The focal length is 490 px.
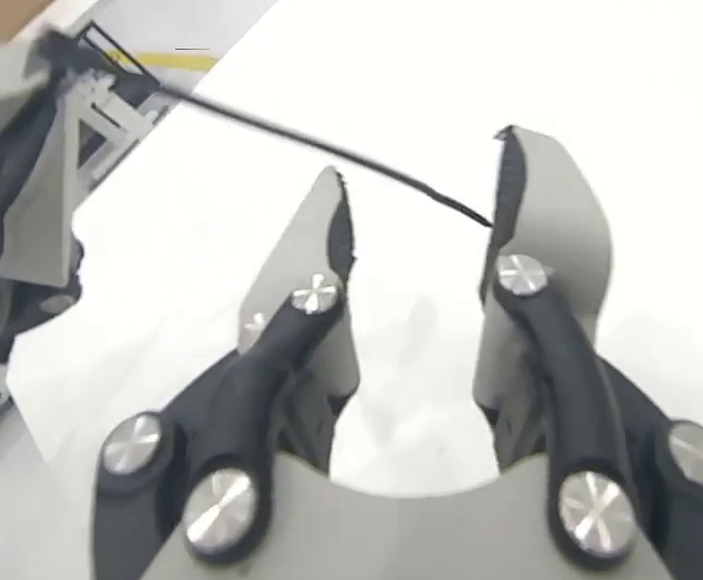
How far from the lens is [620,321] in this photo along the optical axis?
0.678 feet

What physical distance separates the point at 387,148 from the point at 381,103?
53 mm

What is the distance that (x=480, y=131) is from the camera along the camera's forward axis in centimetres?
29.6

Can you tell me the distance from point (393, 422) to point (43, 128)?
196mm

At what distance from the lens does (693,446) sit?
0.066m

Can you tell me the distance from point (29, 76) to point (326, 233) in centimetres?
6.9

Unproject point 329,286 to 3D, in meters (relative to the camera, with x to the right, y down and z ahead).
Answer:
(-0.003, -0.002, 0.091)

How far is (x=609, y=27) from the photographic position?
0.873 ft

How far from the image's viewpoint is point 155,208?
0.467 m

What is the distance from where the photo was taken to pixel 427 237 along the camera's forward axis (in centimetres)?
28.8

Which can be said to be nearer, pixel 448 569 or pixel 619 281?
pixel 448 569

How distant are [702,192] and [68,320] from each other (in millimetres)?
458

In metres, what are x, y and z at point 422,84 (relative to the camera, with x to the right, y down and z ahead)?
(0.054, -0.159, 0.348)

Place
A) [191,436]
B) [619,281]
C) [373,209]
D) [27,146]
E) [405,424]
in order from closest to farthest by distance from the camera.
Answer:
[191,436] < [27,146] < [619,281] < [405,424] < [373,209]

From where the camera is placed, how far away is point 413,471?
24.2 centimetres

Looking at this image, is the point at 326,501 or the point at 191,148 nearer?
the point at 326,501

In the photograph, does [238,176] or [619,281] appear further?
[238,176]

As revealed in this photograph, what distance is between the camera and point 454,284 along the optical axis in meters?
0.266

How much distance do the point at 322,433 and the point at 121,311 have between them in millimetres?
366

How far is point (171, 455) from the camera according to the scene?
80 millimetres

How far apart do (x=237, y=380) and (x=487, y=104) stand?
0.923ft

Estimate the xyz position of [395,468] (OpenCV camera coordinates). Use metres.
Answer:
(0.024, 0.078, 0.249)

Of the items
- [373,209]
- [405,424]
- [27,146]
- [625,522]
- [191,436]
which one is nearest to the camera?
[625,522]
